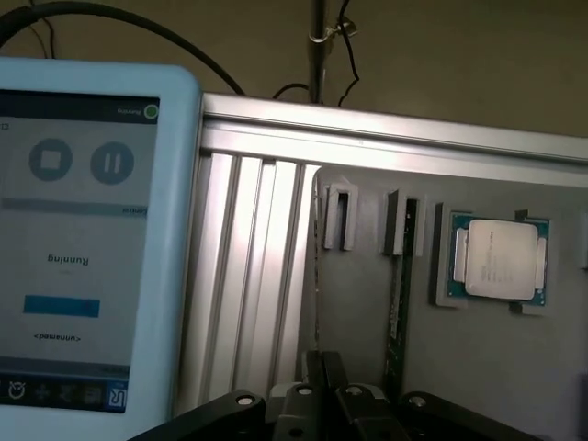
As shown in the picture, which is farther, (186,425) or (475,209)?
(475,209)

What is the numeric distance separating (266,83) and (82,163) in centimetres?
96.7

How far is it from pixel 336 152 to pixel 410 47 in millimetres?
1044

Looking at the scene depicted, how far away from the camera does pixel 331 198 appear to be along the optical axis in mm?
209

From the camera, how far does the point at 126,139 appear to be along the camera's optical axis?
0.194 metres

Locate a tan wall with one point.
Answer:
(478, 64)

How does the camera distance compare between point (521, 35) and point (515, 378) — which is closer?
point (515, 378)

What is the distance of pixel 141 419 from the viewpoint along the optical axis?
17.5 centimetres

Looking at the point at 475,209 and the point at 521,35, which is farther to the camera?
the point at 521,35

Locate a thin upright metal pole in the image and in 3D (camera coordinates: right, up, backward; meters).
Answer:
[317, 64], at (0.030, 0.201, -0.453)

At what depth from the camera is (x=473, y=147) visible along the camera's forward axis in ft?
0.725

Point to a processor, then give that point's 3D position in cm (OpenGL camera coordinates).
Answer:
(496, 260), at (11.2, -2.0, -19.8)

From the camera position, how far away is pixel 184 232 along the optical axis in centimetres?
19.0

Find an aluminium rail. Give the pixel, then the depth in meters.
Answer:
(395,138), 0.223 meters

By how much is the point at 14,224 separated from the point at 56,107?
0.221 ft

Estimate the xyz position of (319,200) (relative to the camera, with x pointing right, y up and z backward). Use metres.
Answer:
(0.016, 0.014, -0.219)

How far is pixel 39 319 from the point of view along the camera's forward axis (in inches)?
7.35

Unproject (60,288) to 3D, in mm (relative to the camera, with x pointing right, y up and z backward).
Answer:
(-123, -34, -188)

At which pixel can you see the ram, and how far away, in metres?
[397, 304], 0.208 metres

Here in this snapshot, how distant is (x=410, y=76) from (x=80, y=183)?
3.548 ft

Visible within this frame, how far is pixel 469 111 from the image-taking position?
106.4cm

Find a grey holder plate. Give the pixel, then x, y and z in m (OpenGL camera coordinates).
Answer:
(358,313), at (0.038, -0.052, -0.211)

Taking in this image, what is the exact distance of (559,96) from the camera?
41.99 inches
